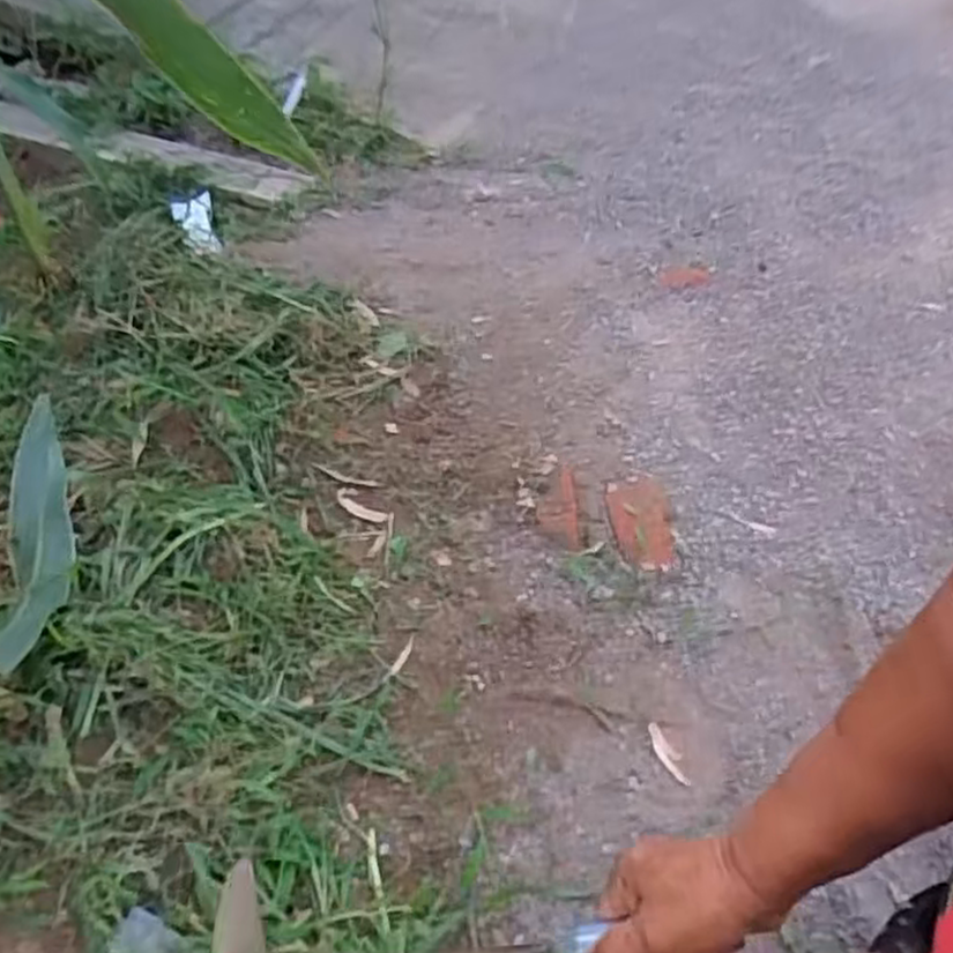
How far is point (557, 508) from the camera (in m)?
0.900
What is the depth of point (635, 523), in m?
0.870
